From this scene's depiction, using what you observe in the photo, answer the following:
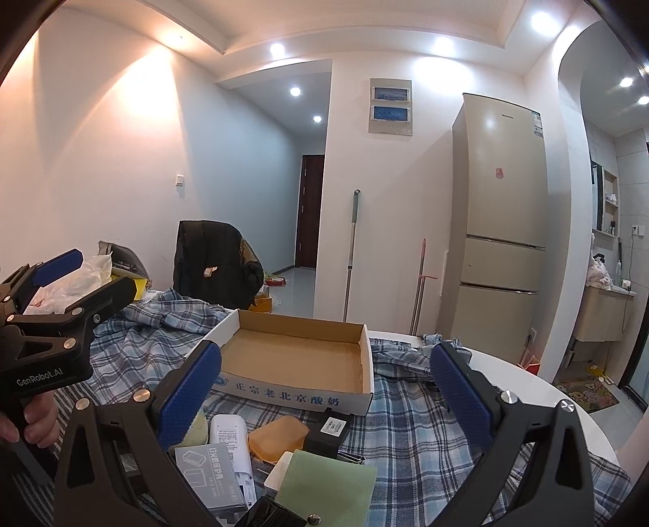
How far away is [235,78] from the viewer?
6.079 ft

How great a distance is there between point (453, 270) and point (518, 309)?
483 millimetres

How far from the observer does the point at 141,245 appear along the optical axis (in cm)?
158.2

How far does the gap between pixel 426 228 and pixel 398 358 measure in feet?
4.75

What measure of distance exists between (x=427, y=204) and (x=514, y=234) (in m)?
0.69

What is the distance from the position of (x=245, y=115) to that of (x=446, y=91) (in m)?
2.32

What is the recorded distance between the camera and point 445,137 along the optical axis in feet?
4.78

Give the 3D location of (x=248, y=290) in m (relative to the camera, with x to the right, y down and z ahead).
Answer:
(-0.502, 0.130, 1.614)

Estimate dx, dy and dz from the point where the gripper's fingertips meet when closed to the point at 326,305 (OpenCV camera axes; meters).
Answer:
(0.023, 0.226, 1.785)

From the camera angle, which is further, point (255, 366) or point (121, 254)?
point (121, 254)

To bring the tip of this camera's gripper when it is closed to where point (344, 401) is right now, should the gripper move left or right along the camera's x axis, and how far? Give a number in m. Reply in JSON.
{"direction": "right", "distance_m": 0.023}

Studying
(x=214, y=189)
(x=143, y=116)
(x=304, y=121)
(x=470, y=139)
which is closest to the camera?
(x=470, y=139)

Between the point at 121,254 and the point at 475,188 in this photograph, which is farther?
the point at 475,188

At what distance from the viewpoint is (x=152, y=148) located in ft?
4.83

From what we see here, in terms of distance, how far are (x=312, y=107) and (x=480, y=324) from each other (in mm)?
3143

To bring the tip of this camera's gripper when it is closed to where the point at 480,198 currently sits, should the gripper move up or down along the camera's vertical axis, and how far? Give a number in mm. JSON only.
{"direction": "up", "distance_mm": 411}

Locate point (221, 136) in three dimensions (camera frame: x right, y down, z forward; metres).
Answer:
(-1.109, -1.463, 2.255)

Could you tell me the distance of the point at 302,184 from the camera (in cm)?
455.1

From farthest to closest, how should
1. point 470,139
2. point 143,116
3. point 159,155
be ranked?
1. point 159,155
2. point 143,116
3. point 470,139

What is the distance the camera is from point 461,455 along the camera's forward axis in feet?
0.60

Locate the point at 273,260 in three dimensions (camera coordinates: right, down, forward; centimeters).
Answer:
(-80.7, -16.9, 397.6)

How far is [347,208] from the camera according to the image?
5.770ft

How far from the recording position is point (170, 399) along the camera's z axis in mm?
62

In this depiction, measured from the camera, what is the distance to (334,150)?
5.637 feet

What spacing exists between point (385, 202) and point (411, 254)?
1.329ft

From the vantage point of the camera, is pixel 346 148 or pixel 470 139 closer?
pixel 470 139

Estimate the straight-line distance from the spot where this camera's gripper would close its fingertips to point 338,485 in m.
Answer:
0.13
